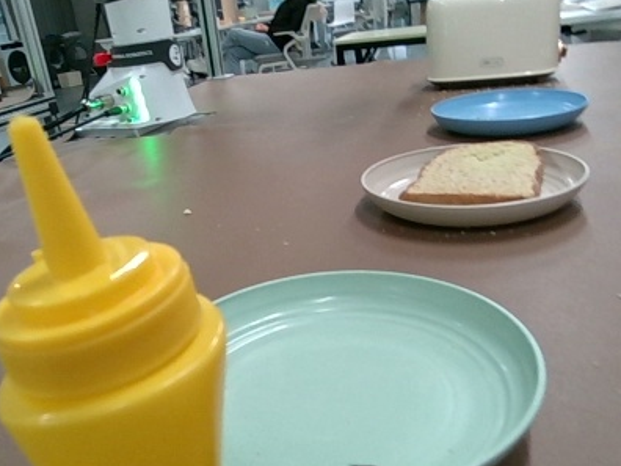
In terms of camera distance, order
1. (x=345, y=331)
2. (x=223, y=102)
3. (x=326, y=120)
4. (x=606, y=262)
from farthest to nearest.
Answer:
(x=223, y=102), (x=326, y=120), (x=606, y=262), (x=345, y=331)

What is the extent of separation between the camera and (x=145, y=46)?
1.079 meters

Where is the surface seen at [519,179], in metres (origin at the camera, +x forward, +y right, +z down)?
(0.541, 0.181, -0.046)

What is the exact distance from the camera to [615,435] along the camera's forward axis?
0.881ft

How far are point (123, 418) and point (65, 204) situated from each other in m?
0.029

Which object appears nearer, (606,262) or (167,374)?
(167,374)

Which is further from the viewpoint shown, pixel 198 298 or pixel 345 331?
pixel 345 331

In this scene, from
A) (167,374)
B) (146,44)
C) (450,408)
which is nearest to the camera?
(167,374)

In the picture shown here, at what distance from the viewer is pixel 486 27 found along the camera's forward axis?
43.65 inches

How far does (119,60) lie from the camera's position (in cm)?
108.8

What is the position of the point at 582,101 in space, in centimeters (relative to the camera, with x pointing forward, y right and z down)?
(80.6, 34.7, -16.7)

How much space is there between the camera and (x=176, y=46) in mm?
1121

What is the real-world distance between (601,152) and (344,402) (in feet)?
1.663

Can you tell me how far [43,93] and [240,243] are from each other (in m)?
1.782

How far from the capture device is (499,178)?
553 mm

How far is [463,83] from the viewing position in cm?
116.1

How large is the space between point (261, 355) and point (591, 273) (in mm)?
231

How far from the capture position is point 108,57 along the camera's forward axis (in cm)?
110.2

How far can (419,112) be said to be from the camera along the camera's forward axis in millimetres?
987

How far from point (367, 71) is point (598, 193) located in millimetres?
1028

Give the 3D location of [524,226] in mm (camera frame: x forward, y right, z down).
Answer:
(503, 173, -4)

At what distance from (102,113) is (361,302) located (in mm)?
857

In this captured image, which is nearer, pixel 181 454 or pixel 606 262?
pixel 181 454
